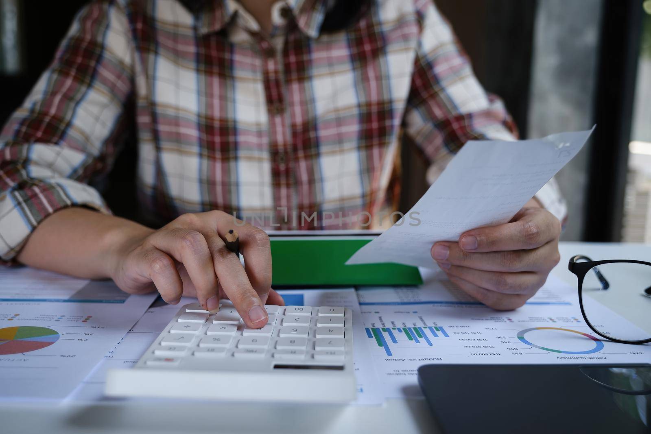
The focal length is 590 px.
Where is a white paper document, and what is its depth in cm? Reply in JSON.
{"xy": [473, 195], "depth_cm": 37.8}
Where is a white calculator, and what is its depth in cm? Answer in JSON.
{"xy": [246, 356], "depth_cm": 34.1}
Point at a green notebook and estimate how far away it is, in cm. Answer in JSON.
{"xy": [332, 264], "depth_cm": 50.6}
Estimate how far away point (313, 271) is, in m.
0.503
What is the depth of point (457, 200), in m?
0.380
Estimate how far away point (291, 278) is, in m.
0.501
